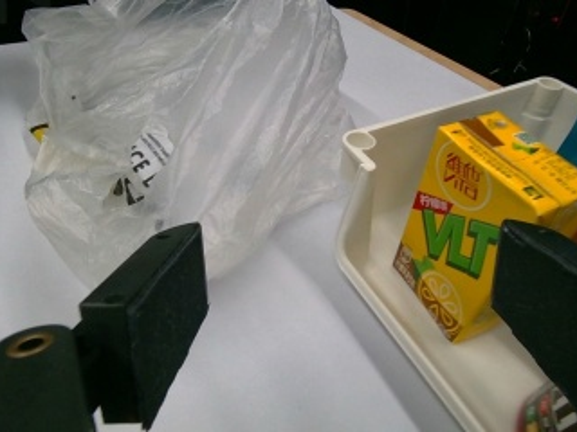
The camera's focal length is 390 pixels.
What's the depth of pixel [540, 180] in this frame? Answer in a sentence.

Measured from the camera, pixel [540, 180] is 0.151 meters away.

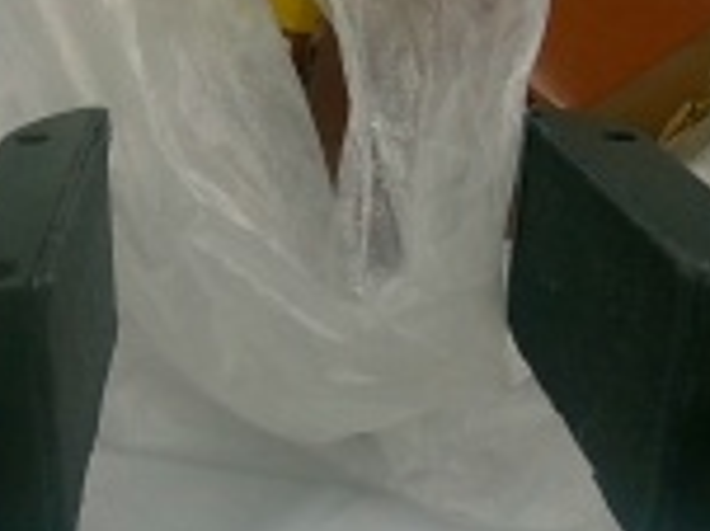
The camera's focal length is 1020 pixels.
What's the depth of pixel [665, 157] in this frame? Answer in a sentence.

Measured from the camera, pixel [665, 157] is 0.099 meters away.

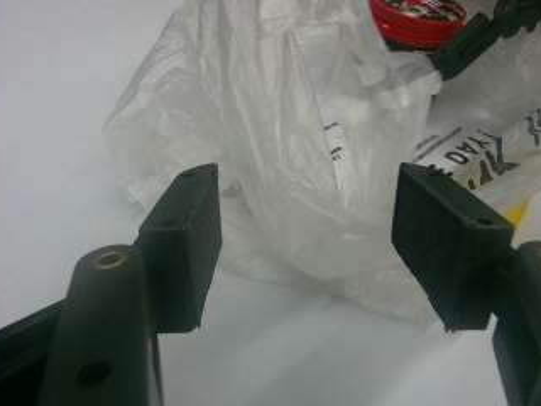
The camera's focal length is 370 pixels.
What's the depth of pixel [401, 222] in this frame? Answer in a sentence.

Measured from the camera, pixel [401, 222] is 0.103 meters away.

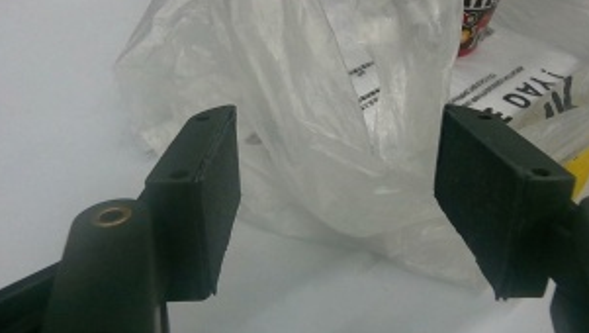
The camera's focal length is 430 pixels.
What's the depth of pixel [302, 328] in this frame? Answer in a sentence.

Measured from the camera, pixel [302, 328] is 0.152 meters away.

